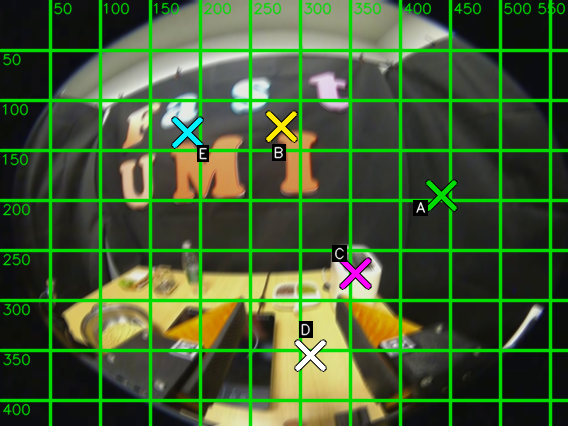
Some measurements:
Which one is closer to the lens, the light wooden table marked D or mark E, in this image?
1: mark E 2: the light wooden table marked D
2

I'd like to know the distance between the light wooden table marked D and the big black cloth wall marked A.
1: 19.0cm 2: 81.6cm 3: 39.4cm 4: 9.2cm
2

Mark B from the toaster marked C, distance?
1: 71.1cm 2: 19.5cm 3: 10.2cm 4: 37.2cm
1

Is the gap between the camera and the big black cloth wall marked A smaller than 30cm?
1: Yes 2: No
2

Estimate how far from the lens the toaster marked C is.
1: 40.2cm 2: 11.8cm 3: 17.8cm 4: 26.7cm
1

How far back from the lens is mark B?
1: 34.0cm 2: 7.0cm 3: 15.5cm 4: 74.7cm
4

